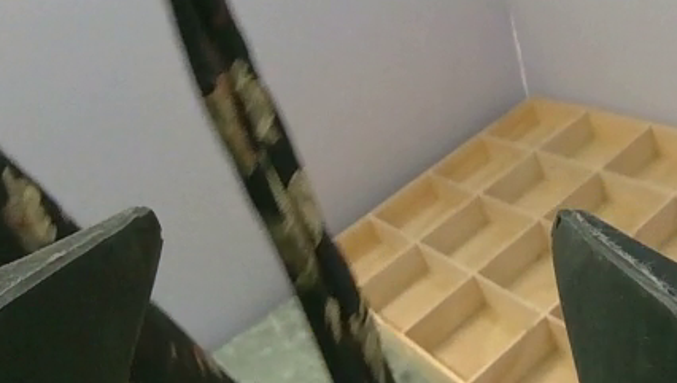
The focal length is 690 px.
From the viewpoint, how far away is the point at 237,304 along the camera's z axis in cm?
95.3

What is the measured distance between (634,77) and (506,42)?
228mm

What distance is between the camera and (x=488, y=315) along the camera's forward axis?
30.70 inches

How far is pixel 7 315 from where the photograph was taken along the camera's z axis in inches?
3.74

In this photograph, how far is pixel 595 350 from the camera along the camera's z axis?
0.398ft

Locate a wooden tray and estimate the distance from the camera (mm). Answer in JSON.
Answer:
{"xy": [525, 266], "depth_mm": 812}

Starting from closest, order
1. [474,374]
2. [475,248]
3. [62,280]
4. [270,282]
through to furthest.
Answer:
[62,280] < [474,374] < [475,248] < [270,282]

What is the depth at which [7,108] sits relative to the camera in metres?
0.76

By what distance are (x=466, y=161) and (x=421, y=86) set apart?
0.416 feet

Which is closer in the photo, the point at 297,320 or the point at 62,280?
the point at 62,280

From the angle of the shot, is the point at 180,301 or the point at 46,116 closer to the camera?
the point at 46,116

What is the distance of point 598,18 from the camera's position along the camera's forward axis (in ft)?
2.86

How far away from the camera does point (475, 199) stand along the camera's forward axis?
0.90 m

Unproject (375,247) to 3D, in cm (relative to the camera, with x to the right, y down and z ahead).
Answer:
(5.2, 7.4, 94.2)

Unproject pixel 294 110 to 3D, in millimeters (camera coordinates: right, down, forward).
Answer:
(-56, -108, 913)

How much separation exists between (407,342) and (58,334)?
2.133ft

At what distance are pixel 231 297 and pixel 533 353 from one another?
42.3 cm

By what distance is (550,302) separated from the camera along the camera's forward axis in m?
0.76
